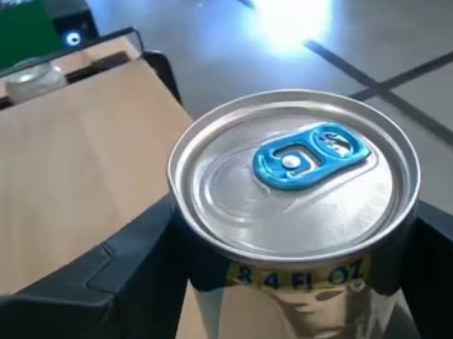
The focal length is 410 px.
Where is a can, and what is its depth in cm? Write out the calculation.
Position in the image: (295, 170)
Endpoints: (180, 232), (410, 232)
Apparent size = 410 − 180 = 230 px
Real size ≈ 4.4 cm
Distance = focal length × real size ÷ apparent size = 410 × 4.4 ÷ 230 = 7.8 cm
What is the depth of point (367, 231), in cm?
7.4
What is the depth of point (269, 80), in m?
2.148
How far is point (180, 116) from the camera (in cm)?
33.2
